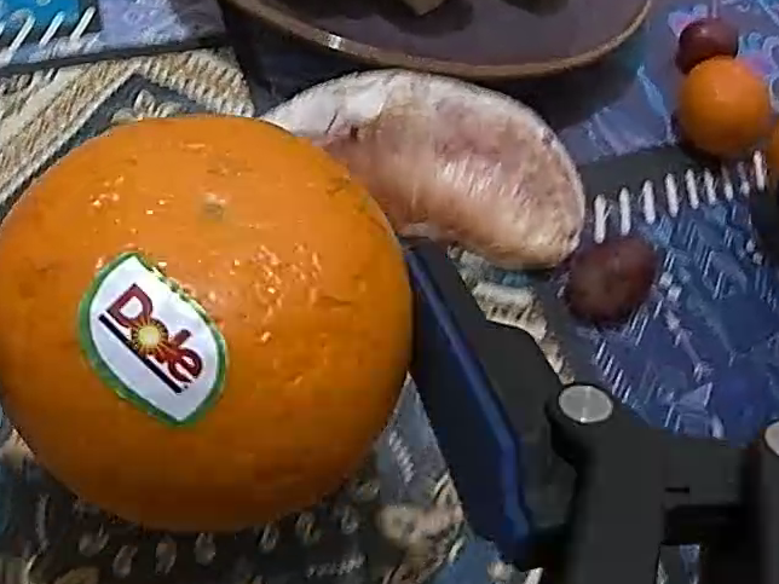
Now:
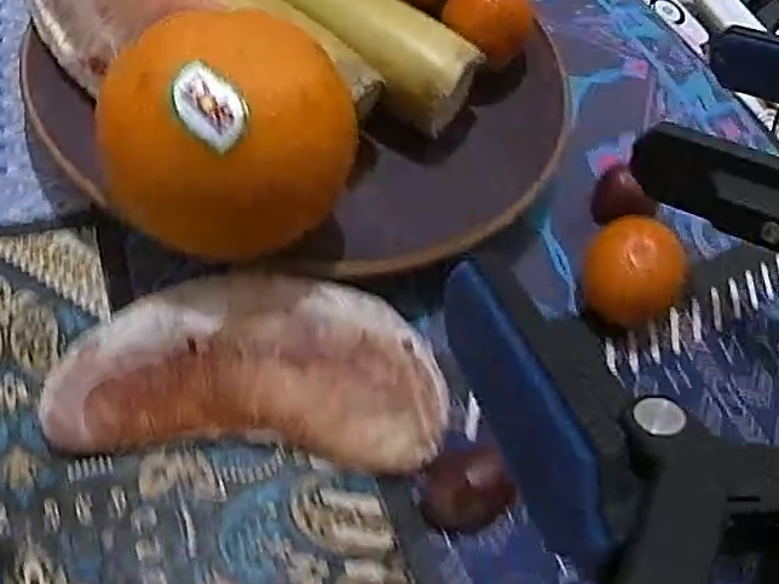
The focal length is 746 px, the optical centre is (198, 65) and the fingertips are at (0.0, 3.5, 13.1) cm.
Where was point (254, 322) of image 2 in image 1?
[410, 112]
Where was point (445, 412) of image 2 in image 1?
[582, 210]
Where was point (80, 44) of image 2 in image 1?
out of view
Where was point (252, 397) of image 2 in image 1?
[411, 183]
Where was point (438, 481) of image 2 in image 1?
[585, 267]
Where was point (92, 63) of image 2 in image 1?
out of view
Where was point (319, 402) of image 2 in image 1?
[471, 188]
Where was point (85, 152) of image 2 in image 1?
out of view
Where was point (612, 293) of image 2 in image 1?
[709, 121]
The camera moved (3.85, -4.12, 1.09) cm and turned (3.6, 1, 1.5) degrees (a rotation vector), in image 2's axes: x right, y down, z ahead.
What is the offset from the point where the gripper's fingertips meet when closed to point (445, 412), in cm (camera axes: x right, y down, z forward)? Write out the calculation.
Match in image 1: (582, 210)
Lens distortion: too large to triangulate
Depth by eye: about 16.6 cm
Right of the camera: about 6.2 cm
Down from the camera: about 8.8 cm
From the fingertips = (right, down, depth) - fingertips = (6.2, 8.8, 16.6) - (0.0, 3.5, 13.1) = (6.2, 5.3, 3.5) cm
Is that point where the fingertips would close? no
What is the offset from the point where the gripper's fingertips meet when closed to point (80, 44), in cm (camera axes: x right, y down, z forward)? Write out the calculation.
Match in image 1: out of view, so can't triangulate
Depth by eye: about 24.7 cm
Right of the camera = (x - centre x) * depth / focal length = (80 - 198) * 24.7 / 746 = -3.9 cm
Down from the camera = (y - centre y) * depth / focal length = (44 - 65) * 24.7 / 746 = -0.7 cm
From the fingertips = (right, down, depth) - fingertips = (-3.9, -0.7, 24.7) - (0.0, 3.5, 13.1) = (-3.9, -4.2, 11.6) cm
Is that point where the fingertips would close? no
